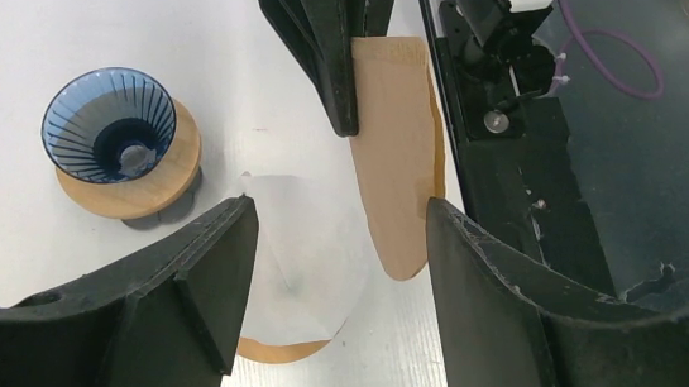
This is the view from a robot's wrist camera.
The off-center distance of the filter seen at [110, 124] from the gripper centerline is 8.2 inches to the left.
In the pointing direction, the distance still to close between the jaws and the filter seen at [110, 124] is 7.8 inches.
